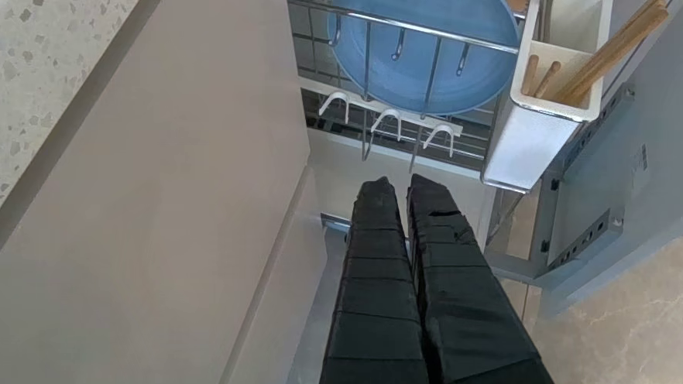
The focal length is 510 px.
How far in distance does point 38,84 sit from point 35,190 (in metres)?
0.060

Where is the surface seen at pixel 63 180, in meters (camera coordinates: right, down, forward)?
(-0.111, -0.004, 0.204)

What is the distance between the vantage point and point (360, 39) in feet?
1.825

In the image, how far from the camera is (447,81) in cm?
57.1

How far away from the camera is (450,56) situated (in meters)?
0.537

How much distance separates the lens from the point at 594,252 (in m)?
0.673

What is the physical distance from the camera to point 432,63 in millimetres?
547

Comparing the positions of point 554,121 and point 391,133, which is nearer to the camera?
point 554,121

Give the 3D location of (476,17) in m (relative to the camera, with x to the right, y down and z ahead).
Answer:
(0.131, -0.168, 0.491)

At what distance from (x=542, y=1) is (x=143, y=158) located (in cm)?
44.1

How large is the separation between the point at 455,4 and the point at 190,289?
13.88 inches

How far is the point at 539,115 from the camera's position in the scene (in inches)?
18.33

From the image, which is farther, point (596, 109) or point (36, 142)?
point (596, 109)

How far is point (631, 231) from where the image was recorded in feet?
1.897

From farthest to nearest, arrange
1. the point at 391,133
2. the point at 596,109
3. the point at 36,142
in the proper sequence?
1. the point at 391,133
2. the point at 596,109
3. the point at 36,142

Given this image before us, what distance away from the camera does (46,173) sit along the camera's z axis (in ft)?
0.644

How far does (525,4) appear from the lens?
0.519 meters

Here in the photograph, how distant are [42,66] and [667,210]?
1.824 ft

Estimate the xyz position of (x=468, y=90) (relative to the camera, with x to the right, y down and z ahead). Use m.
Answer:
(0.144, -0.114, 0.569)

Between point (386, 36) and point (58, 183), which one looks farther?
point (386, 36)

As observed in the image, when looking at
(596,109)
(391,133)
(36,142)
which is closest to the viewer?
(36,142)

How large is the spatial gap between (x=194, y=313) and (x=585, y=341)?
731 mm

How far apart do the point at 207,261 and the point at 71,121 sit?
19.2cm
